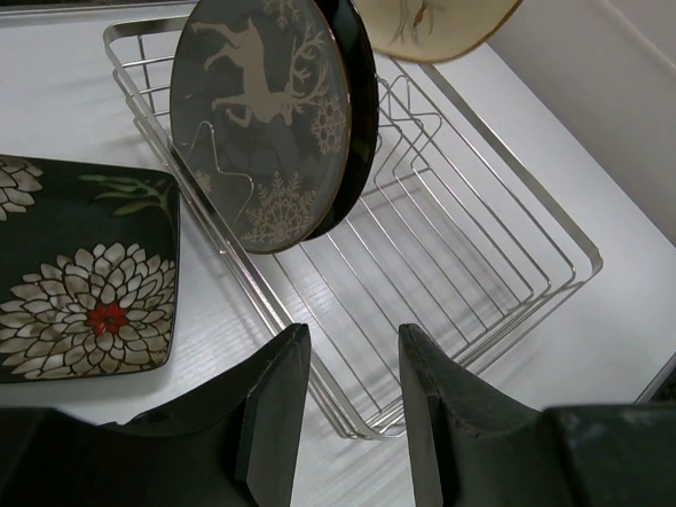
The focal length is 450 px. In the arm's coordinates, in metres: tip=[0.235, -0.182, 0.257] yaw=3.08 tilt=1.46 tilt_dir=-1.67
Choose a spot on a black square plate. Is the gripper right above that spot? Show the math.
Black square plate: at (86, 270)
Spot straight below the gripper: (262, 464)
Offset right in the image: about -0.162 m
Offset up in the image: about 0.139 m
Image right, in the arm's axes = (cos(yaw), sin(yaw)) = (cos(3.08), sin(3.08)) = (-0.998, 0.062)
Image up, in the arm's axes = (-sin(yaw), cos(yaw)) = (-0.062, -0.998)
Move = offset right * image right + offset up * image up = -0.162 * (-0.998, 0.062) + 0.139 * (-0.062, -0.998) = (0.153, -0.149) m
Target = tip + move = (0.235, -0.182) + (0.153, -0.149) = (0.388, -0.331) m
Length of the move = sqrt(0.153^2 + (-0.149)^2) = 0.214 m
Lined up (within 0.02 m)? 0.214 >= 0.02, so no
